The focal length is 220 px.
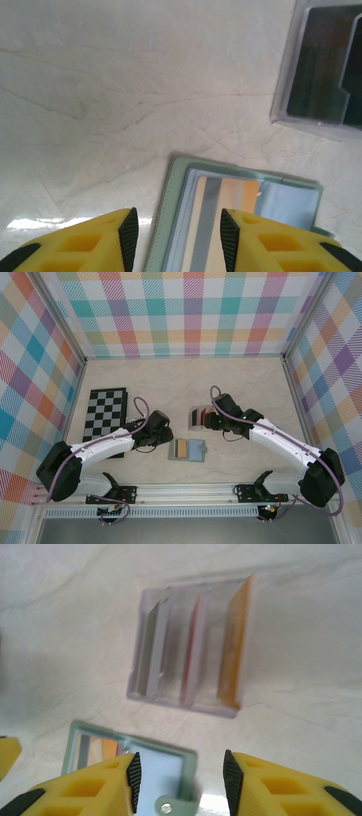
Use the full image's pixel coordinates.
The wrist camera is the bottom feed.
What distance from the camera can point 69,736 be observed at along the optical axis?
0.903 ft

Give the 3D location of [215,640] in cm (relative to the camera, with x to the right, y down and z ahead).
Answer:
(3.8, -4.1, 22.9)

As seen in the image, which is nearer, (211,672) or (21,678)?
(211,672)

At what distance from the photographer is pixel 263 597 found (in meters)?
0.22

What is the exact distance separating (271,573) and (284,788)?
0.692ft

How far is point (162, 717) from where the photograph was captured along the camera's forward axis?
24.0 cm

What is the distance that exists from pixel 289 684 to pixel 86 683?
22.7 centimetres

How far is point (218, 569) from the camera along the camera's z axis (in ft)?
0.77

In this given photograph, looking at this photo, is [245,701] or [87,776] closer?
[87,776]

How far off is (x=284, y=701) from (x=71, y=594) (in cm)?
28.7

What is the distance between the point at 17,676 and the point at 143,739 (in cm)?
21.0

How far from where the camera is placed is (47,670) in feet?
0.96

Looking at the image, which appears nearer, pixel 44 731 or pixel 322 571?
pixel 322 571

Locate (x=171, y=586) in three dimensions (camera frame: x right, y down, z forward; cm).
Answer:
(-0.8, -10.6, 24.8)

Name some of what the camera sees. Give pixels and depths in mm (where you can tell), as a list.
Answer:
- orange-tan card [235,639]: 170 mm
- dark grey card [155,649]: 193 mm
- clear tray [186,671]
- red card [194,652]: 179 mm

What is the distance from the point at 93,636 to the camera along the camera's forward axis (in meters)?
0.28

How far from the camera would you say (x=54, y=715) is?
0.934ft

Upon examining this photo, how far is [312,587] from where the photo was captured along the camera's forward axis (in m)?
0.20
